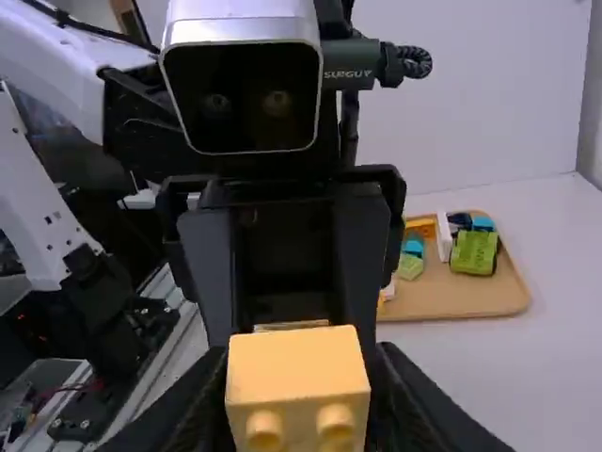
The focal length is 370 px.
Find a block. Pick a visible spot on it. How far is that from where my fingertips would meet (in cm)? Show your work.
Where the fingertips would meet: at (304, 365), depth ≈ 9.5 cm
Block: at (296, 373), depth ≈ 8.2 cm
Forward = object depth − fingertip depth = 8.2 − 9.5 = -1.3 cm
Right of the fingertips ≈ -0.2 cm
Down from the fingertips ≈ -0.3 cm
Total distance = √(forward² + right² + down²) = √((-1.3)² + (-0.2)² + (-0.3)²) = 1.3 cm
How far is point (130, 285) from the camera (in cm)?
44.8
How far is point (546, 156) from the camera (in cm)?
71.1
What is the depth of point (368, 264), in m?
0.120
